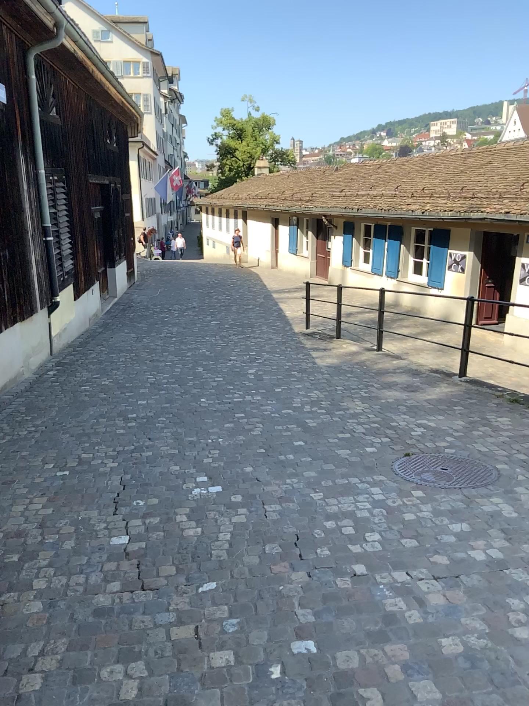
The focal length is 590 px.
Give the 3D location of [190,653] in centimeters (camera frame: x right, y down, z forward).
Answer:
(-30, 120, 233)

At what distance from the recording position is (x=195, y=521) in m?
3.48

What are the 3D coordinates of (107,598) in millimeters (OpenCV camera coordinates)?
(-730, 1142, 2717)

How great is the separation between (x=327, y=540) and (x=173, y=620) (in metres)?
0.99

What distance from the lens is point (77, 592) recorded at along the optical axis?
277 cm

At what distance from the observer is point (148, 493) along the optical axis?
153 inches

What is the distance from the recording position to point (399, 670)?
7.19 feet

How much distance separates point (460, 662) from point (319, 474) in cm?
197

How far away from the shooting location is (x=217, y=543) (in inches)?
126

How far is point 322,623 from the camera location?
2480mm

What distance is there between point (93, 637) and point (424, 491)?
2.23 m

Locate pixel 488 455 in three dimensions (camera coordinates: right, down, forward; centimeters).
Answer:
(166, 78, 439)

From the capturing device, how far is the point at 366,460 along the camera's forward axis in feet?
14.4

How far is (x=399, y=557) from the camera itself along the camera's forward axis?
9.84 feet

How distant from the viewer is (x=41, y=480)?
4.19 meters
